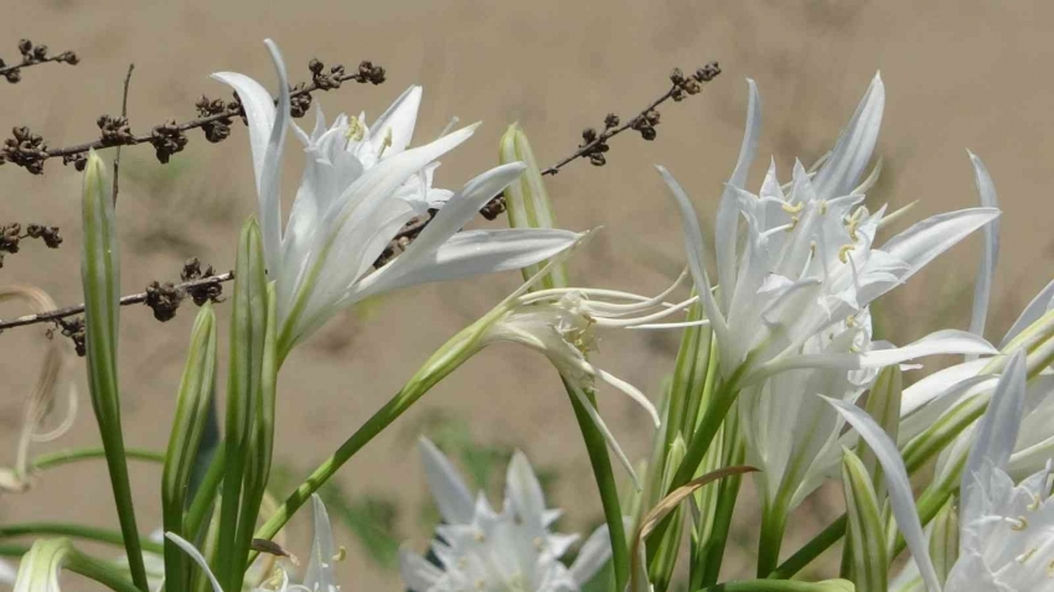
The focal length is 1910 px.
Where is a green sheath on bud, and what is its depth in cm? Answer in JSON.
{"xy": [528, 200], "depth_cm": 64.7}
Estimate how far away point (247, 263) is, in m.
0.580
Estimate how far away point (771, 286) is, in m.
0.595
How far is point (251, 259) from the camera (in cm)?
58.0
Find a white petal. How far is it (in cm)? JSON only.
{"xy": [883, 354], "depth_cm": 59.0}
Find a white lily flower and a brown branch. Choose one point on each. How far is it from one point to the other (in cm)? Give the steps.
White lily flower: pixel (367, 208), depth ≈ 60.7 cm
Brown branch: pixel (639, 120), depth ≈ 71.6 cm
Gap in the image plane ≈ 10.0 cm
Depth gap = 71.6 - 60.7 = 10.9 cm
Distance = √(gap in the image plane² + depth gap²) = √(10.0² + 10.9²) = 14.8 cm
